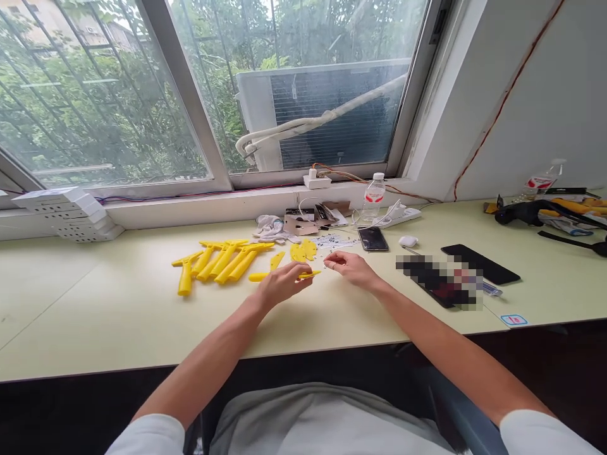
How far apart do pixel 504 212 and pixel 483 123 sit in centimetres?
37.7

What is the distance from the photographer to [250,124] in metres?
0.792

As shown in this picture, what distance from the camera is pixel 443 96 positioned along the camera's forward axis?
0.603m

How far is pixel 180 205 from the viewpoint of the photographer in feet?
2.487

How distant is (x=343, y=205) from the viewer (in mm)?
854

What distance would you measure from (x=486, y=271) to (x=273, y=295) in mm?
547

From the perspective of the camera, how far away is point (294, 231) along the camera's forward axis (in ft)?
2.300

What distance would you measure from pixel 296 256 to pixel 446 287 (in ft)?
1.204

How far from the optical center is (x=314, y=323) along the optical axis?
0.404 meters

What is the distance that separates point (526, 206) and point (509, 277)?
0.309 metres

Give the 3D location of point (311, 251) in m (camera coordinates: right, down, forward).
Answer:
(0.022, 0.098, 0.614)

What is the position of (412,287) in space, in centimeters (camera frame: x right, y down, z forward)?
(25.8, 19.2, 49.4)

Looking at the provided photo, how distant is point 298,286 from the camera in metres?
0.411

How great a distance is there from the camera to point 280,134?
30.95 inches

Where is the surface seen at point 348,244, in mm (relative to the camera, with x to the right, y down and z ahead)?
(141, 72, 645)

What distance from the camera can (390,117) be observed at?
2.344 feet

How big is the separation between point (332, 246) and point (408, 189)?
456 mm

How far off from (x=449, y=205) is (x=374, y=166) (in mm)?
370
